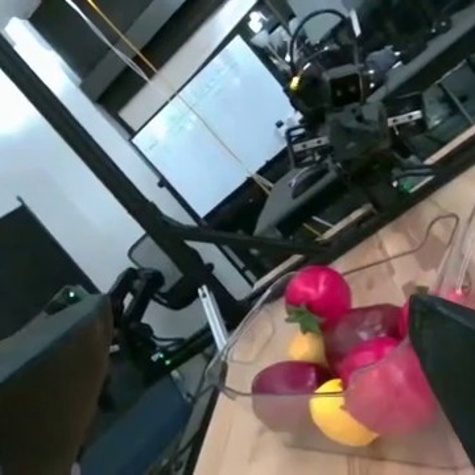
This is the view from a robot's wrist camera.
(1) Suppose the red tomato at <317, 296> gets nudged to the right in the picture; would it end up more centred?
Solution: No.
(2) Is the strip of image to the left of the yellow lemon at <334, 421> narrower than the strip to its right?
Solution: No.
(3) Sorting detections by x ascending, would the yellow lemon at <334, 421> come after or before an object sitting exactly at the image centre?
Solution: After.
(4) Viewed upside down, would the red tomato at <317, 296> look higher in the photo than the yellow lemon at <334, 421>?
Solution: No.
